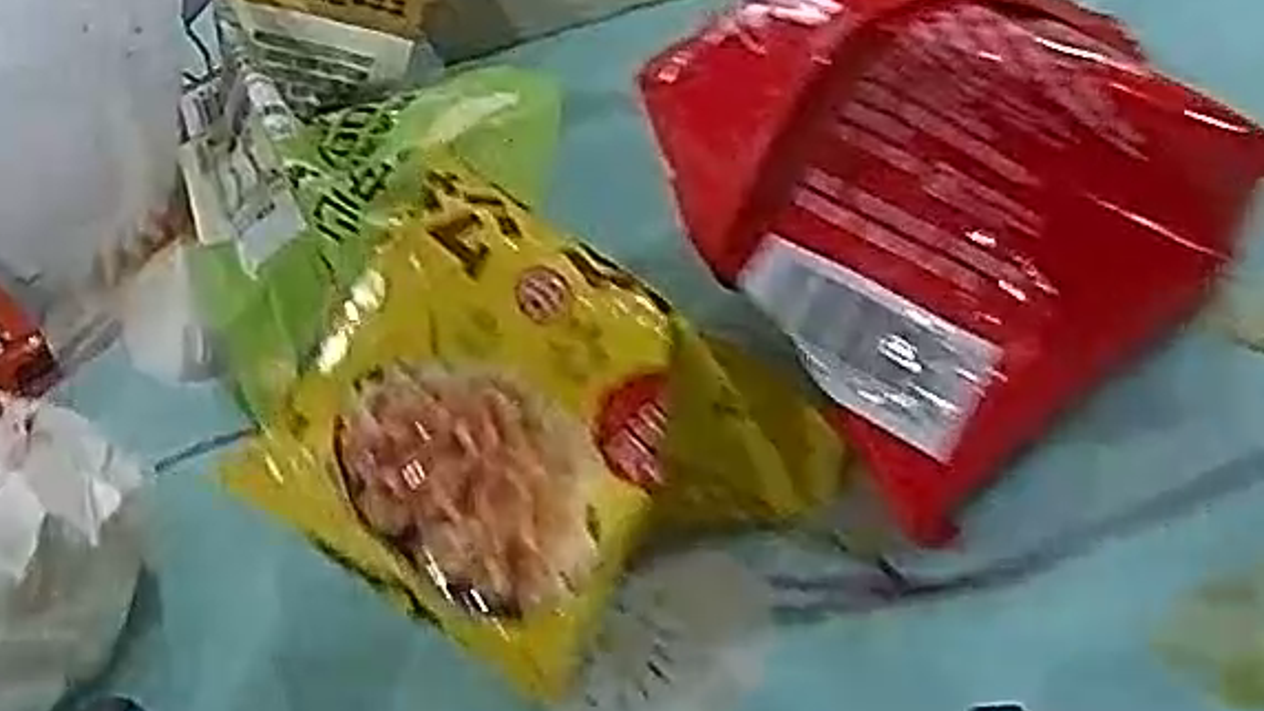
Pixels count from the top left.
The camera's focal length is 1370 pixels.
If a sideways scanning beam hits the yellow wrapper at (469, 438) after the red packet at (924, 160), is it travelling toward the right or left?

left

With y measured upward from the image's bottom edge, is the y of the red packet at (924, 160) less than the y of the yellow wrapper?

no

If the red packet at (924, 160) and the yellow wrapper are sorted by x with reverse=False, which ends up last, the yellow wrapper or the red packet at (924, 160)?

the red packet

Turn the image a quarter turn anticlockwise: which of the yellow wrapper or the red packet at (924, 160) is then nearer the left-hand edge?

the red packet

